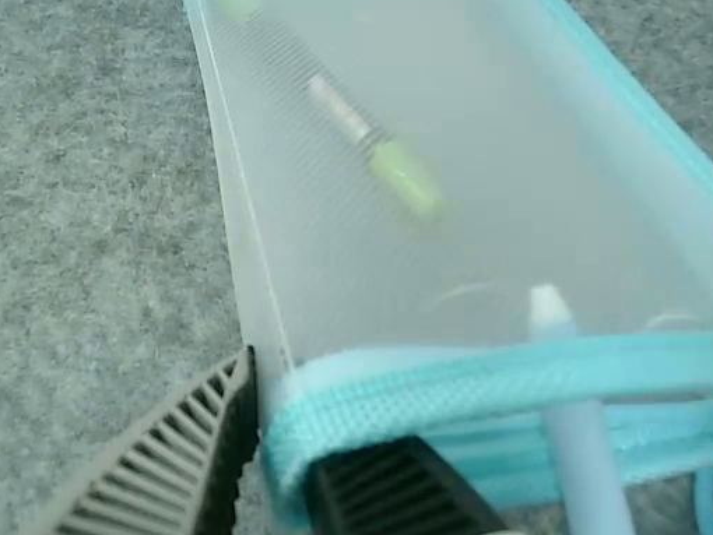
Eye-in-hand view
What distance is there between the spot at pixel (18, 164) and the spot at pixel (332, 24) (millimeters)?
=> 107 mm
Guess how far the spot at pixel (383, 409) is from the lens. Measure in millimeters.
=> 98 mm
Camera distance of the spot at pixel (232, 437) (millimeters)?
=> 103 mm
What's the range from the camera to the spot at pixel (18, 164) (millimeters)?
=> 189 mm
For this image, determine the depth of the spot at pixel (361, 148). Measure in millimeters.
=> 186 mm
From where this photo was taken, how far away is the spot at pixel (332, 24) (millimeters)?
=> 209 mm
Which is at a greater distance from the camera, the spot at pixel (49, 334) or the spot at pixel (667, 14)?
=> the spot at pixel (667, 14)
